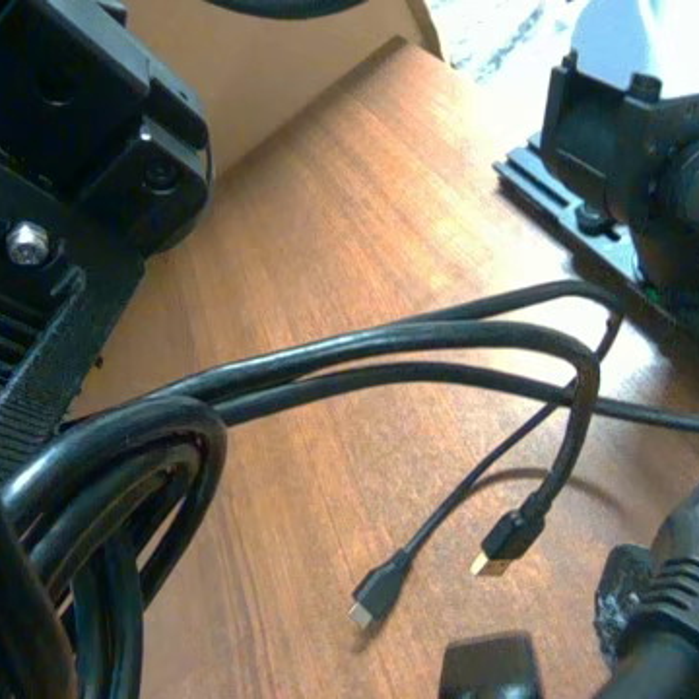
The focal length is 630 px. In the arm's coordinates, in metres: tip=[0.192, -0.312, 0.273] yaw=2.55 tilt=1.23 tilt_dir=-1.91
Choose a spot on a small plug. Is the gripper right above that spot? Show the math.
Small plug: at (377, 591)
Spot straight below the gripper: (301, 573)
Error right in the image ~ -0.138 m (measured parallel to the ground, though from here the point appears right of the landing spot)
Error up in the image ~ 0.098 m (measured parallel to the ground, though from here the point appears below the landing spot)
Image right, in the arm's axes = (cos(yaw), sin(yaw)) = (cos(2.55), sin(2.55)) = (-0.830, 0.558)
Image up, in the arm's axes = (-sin(yaw), cos(yaw)) = (-0.558, -0.830)
Move = error right * image right + error up * image up = -0.138 * (-0.830, 0.558) + 0.098 * (-0.558, -0.830) = (0.060, -0.158) m
New position = tip + move = (0.192, -0.312) + (0.060, -0.158) = (0.252, -0.470) m
Distance to move = sqrt(0.060**2 + (-0.158)**2) = 0.169 m
Lined up (within 0.02 m)? 0.169 >= 0.02, so no
